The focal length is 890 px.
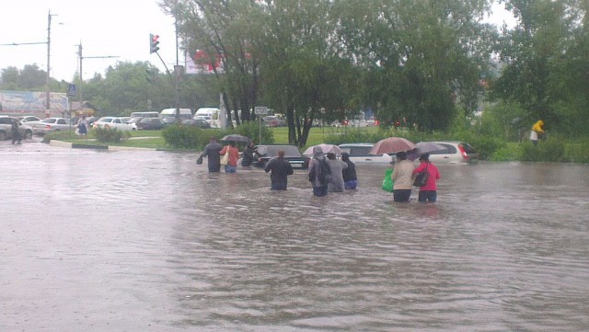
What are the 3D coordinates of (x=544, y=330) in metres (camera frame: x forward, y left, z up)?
(8.15, -2.30, -1.51)

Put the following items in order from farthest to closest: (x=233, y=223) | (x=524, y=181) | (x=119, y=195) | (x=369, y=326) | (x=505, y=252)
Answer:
(x=524, y=181) → (x=119, y=195) → (x=233, y=223) → (x=505, y=252) → (x=369, y=326)

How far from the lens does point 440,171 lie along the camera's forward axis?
113 ft

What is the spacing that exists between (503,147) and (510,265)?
3477 cm

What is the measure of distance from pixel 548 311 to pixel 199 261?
4964 millimetres

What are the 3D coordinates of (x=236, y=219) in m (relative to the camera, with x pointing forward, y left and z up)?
(17.58, 1.14, -1.06)

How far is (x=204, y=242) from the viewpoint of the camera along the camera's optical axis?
14156 millimetres

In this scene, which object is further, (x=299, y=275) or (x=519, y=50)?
(x=519, y=50)

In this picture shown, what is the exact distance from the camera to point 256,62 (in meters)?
51.4

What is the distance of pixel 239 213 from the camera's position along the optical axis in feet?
61.1

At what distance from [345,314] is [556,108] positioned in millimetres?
46302

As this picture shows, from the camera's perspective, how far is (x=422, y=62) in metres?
47.4

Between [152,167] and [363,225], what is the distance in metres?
19.2

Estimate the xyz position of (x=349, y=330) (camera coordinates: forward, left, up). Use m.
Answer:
(8.01, -0.49, -1.49)

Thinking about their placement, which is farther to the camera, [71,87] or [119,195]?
[71,87]

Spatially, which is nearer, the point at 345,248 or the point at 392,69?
the point at 345,248

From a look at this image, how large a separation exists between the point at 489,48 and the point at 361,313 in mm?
43762

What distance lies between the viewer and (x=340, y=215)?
1847 cm

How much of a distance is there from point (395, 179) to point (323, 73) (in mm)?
29222

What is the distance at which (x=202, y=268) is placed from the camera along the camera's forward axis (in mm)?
11586

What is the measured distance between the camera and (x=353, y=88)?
49.9 m

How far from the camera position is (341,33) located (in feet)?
165

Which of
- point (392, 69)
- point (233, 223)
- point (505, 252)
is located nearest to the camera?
point (505, 252)
